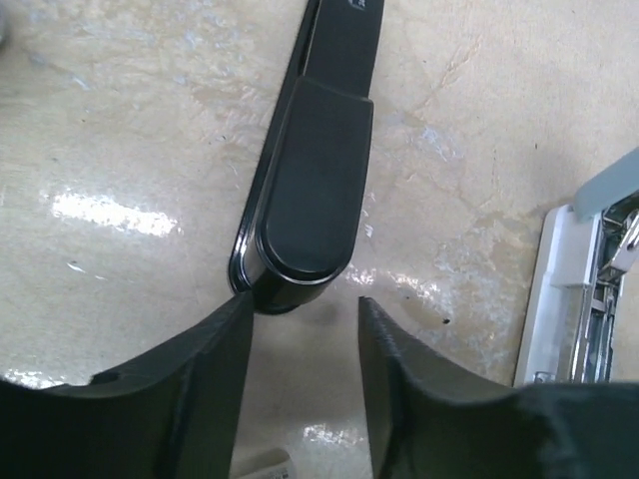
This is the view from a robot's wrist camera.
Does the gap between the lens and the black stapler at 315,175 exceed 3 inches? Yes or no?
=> yes
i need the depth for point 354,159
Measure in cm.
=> I'd estimate 11.4 centimeters.
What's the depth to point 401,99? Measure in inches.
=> 7.4 inches or so.
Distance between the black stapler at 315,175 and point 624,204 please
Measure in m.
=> Estimated: 0.146 meters.
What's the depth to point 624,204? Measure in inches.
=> Approximately 6.6 inches.
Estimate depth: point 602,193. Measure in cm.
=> Roughly 17.1 centimeters.
